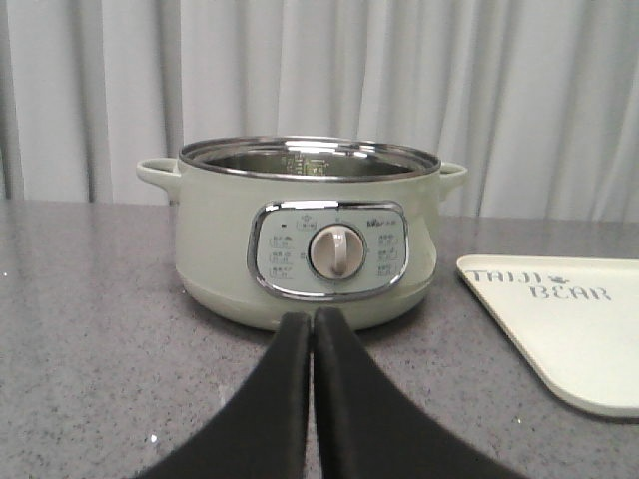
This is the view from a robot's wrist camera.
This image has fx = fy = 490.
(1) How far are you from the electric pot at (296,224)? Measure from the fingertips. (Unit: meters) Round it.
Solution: 0.23 meters
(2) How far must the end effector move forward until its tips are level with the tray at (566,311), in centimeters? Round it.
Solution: 29 centimeters
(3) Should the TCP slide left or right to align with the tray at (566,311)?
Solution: Right
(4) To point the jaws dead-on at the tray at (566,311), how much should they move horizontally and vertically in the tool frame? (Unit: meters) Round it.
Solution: Right: 0.24 meters, then down: 0.18 meters
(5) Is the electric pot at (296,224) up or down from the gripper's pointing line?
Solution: Down
